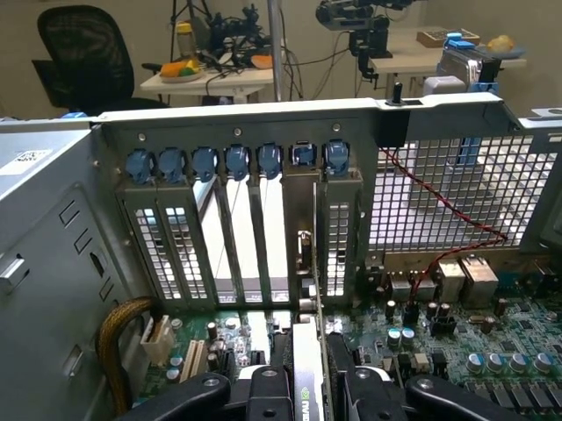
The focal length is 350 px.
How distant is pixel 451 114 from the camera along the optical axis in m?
0.188

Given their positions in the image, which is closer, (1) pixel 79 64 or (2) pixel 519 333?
(2) pixel 519 333

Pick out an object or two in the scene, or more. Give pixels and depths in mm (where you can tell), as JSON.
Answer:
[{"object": "gpu", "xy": [305, 386]}, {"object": "blue clips", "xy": [303, 157], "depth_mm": 205}, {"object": "red wire", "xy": [447, 204]}]

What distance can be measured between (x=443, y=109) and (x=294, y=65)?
251.0 centimetres

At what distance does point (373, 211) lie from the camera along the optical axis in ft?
0.787

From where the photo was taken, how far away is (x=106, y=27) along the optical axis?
84.32 inches

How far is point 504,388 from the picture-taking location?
0.203 metres

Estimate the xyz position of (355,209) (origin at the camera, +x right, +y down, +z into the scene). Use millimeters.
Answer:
(46, -3, 215)

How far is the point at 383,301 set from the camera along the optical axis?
10.41 inches

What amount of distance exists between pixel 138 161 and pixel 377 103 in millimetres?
143

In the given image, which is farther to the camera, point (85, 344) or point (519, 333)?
point (519, 333)

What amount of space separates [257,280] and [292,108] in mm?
150

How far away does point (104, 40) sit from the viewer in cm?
215.9

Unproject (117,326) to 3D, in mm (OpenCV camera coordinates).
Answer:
(-86, 59, 181)

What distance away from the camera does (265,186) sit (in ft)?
1.487

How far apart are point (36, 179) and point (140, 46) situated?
122.96 inches

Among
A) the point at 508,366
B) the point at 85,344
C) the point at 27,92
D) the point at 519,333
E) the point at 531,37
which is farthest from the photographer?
the point at 27,92

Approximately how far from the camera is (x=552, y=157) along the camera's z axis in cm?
21.1
